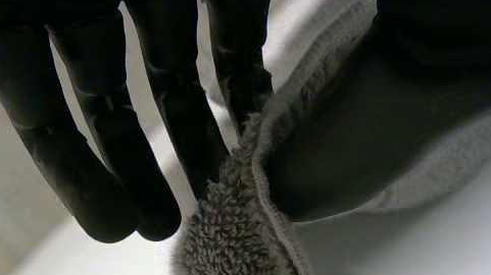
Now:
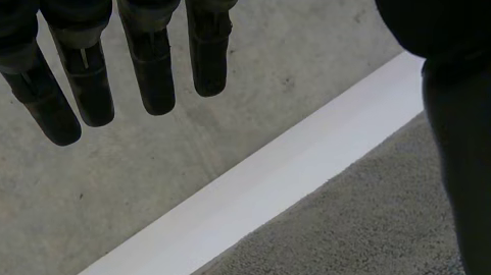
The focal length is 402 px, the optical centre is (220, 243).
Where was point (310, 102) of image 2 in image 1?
out of view
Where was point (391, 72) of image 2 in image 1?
out of view
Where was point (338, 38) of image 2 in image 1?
out of view
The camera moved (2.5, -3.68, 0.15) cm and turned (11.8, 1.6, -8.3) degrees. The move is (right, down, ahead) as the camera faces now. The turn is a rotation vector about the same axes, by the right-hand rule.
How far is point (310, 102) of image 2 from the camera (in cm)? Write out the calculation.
Match in image 1: out of view, so can't triangulate
Depth ≈ 76.1 cm
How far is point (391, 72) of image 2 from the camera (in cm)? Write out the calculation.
Match in image 1: out of view, so can't triangulate
Depth ≈ 71.1 cm
